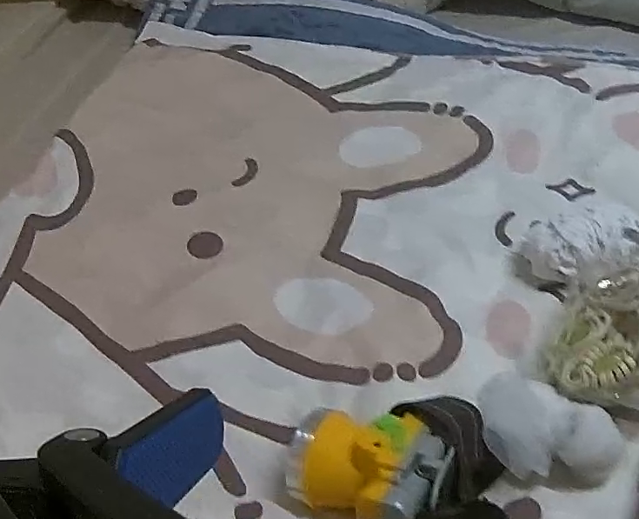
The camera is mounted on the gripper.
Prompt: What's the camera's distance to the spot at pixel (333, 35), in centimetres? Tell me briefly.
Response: In camera coordinates, the spot at pixel (333, 35) has a depth of 60.3 cm.

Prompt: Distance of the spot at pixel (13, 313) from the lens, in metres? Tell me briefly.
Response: The camera is separated from the spot at pixel (13, 313) by 0.382 m.

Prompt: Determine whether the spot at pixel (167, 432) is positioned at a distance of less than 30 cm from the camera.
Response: Yes

